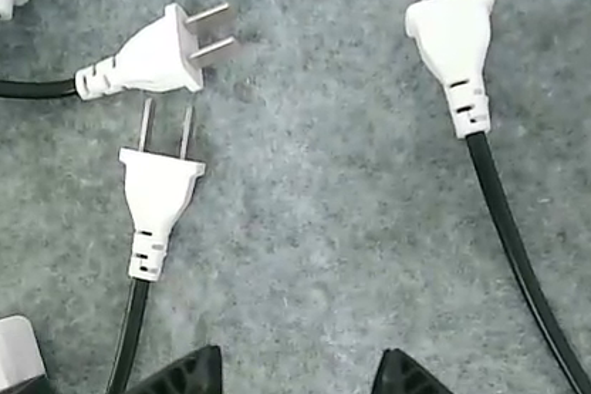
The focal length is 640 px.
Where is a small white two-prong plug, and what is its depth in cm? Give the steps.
Position in the image: (448, 27)
Edge pixels: (417, 42), (488, 45)
Span in pixels = sqrt((488 - 417)^2 + (45 - 42)^2) = 71 px
Real span: about 1.9 cm
Distance = focal length * real span / span in pixels = 640 * 1.9 / 71 = 17.1 cm
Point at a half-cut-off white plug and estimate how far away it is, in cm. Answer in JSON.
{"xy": [164, 59], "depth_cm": 18.4}
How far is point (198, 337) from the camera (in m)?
0.199
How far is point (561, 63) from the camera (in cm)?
18.7
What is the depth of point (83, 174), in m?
0.203
